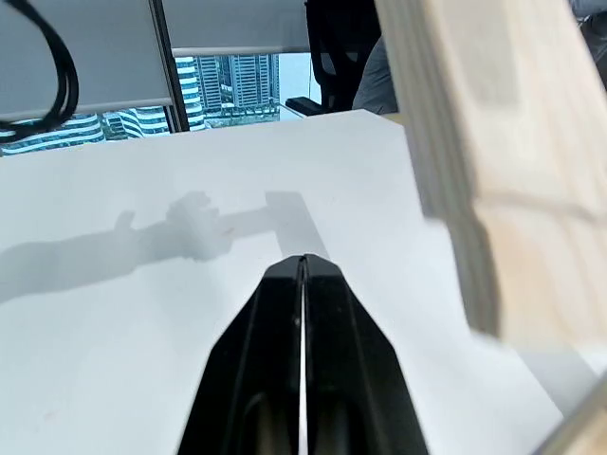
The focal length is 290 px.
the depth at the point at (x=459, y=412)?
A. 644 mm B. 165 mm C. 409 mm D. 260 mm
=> B.
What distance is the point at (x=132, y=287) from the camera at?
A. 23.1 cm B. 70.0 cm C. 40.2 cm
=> A.
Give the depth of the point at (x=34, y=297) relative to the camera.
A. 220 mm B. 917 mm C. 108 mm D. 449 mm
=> A.
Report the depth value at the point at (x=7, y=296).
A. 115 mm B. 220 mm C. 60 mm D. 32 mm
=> B.
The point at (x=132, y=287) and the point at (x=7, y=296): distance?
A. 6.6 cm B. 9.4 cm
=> B.
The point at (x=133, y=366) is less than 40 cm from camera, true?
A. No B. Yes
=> B.
